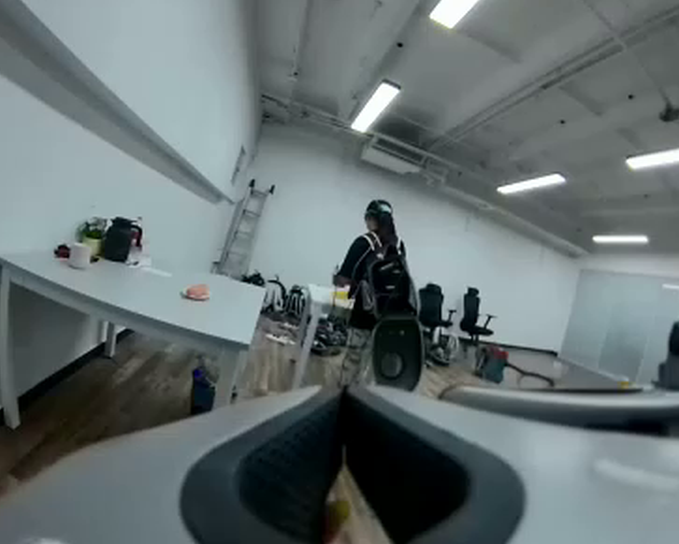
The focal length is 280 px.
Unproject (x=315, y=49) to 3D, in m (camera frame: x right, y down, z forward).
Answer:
(-0.252, -2.382, 2.490)

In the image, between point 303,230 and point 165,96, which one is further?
point 303,230

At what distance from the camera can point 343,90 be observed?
319.4cm

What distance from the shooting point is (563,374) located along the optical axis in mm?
3816

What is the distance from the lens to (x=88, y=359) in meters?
1.346

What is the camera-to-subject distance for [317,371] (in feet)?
8.107

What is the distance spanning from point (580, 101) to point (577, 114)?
28.3cm

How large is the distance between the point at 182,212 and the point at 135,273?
4.933 ft

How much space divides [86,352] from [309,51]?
3361mm

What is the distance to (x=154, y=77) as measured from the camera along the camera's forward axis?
1.039m

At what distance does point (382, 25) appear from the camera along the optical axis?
200.6cm

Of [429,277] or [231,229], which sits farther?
[429,277]

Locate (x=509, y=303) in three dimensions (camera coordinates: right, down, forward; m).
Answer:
(3.476, 0.697, 5.314)

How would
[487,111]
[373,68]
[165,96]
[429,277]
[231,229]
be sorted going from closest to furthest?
1. [165,96]
2. [373,68]
3. [487,111]
4. [231,229]
5. [429,277]

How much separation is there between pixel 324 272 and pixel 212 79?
125.68 inches

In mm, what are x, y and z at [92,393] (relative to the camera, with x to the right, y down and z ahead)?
(-1280, 668, 1144)

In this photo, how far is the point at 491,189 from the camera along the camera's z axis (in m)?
4.668

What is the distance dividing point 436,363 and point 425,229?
7.778 ft

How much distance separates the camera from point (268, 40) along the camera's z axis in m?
2.286

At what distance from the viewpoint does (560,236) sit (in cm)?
513.8

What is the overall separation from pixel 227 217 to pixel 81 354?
2.944m

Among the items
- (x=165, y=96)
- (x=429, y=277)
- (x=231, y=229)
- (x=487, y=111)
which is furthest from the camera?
(x=429, y=277)

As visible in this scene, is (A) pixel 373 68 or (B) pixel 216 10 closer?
(B) pixel 216 10
